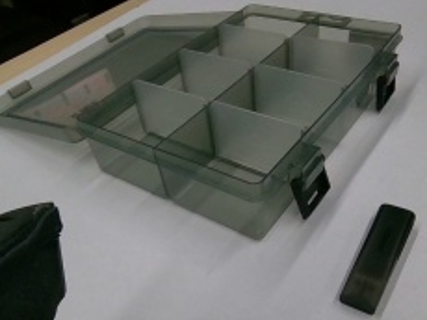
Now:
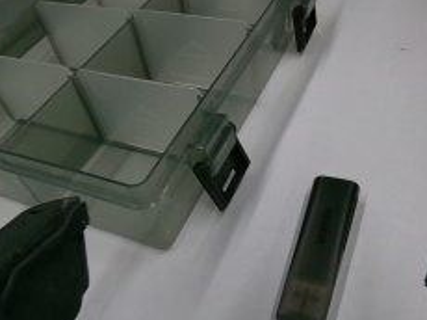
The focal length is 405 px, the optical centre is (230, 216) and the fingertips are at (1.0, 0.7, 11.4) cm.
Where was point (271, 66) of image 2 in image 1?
[353, 119]
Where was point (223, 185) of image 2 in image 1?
[308, 200]
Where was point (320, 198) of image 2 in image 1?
[383, 219]
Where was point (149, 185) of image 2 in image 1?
[263, 185]
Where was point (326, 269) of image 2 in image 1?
[382, 269]
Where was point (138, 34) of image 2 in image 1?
[254, 81]
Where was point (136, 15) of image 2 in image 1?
[256, 68]
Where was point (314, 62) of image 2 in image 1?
[389, 120]
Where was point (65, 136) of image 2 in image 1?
[186, 149]
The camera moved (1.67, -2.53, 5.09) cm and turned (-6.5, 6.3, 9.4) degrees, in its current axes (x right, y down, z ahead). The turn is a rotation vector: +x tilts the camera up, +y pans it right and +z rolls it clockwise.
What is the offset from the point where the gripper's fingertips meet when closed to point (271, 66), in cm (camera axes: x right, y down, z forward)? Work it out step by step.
In image 1: (353, 119)
Lens distortion: small
With the camera's turn undone = (353, 119) rotated by (6.5, -6.3, -9.4) degrees = (288, 56)
Disparity in x = 288 − 271 = 17 px
Pixels from centre = 288 − 230 = 58 px
Depth = (focal length × move right − pixels from centre × move ahead) ÷ disparity = (405 × 1.67 − 58 × 5.09) ÷ 17 = (676.35 − 295.22) ÷ 17 = 381.13 ÷ 17 = 22.4 cm
Right of the camera = (x − centre x) × depth ÷ focal length = (271 − 230) × 22.4 ÷ 405 = 2.3 cm
Down from the camera = (y − centre y) × depth ÷ focal length = (66 − 216) × 22.4 ÷ 405 = -8.3 cm
From the fingertips = (right, down, depth) − fingertips = (2.3, -8.3, 22.4) − (1.0, 0.7, 11.4) = (1.3, -9.0, 11.0) cm
Between the fingers? no
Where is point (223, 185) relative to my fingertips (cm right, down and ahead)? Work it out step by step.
In image 1: (308, 200)
Lens distortion: small
With the camera's turn undone = (308, 200) rotated by (6.5, -6.3, -9.4) degrees = (256, 145)
Disparity in y = 145 − 185 = -40 px
Pixels from centre = 145 − 216 = -71 px
Depth = (focal length × move down − pixels from centre × move ahead) ÷ disparity = (405 × (-2.53) − (-71) × 5.09) ÷ (-40) = (-1024.65 − (-361.39)) ÷ (-40) = -663.26 ÷ (-40) = 16.6 cm
Right of the camera = (x − centre x) × depth ÷ focal length = (223 − 230) × 16.6 ÷ 405 = -0.3 cm
Down from the camera = (y − centre y) × depth ÷ focal length = (185 − 216) × 16.6 ÷ 405 = -1.3 cm
From the fingertips = (right, down, depth) − fingertips = (-0.3, -1.3, 16.6) − (1.0, 0.7, 11.4) = (-1.3, -2.0, 5.2) cm
Between the fingers? no
